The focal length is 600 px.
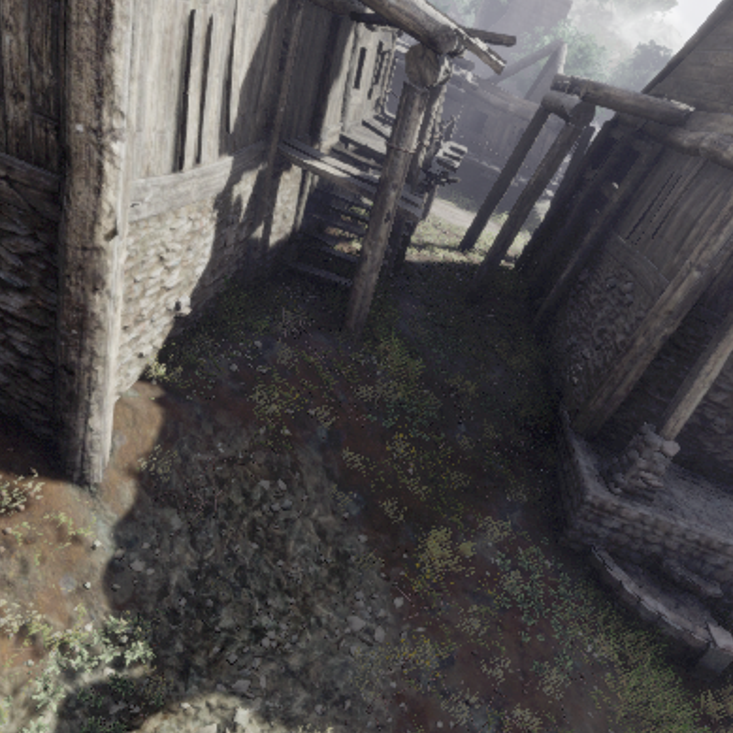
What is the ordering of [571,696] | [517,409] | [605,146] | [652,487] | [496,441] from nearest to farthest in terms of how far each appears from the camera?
[571,696], [652,487], [496,441], [517,409], [605,146]

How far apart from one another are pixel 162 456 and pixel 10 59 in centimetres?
431

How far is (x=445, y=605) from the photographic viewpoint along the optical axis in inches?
336

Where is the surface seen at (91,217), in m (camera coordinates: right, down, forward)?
(-2.43, -1.29, 5.73)

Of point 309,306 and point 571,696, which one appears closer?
point 571,696

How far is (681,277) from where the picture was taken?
33.9ft

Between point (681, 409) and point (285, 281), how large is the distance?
7906 mm

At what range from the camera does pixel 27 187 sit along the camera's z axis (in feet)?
19.1

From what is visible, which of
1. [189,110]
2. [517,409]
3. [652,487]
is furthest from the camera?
[517,409]

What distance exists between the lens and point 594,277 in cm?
1431

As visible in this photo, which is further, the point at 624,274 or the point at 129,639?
the point at 624,274

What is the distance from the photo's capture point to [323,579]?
8.26 meters

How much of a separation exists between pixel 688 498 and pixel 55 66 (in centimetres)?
1141

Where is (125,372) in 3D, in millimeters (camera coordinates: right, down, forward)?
(-2942, 112, 7683)

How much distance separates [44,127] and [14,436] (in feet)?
10.3

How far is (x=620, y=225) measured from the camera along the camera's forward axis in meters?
14.2

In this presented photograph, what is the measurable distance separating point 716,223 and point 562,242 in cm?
711

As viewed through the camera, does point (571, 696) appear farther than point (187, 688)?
Yes

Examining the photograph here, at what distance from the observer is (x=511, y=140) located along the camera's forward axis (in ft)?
99.9

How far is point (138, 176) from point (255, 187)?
391 centimetres

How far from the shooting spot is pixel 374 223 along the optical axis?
10.5 meters

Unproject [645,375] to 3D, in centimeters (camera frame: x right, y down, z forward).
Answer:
(538, 21, 1127)

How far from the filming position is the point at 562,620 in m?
8.94
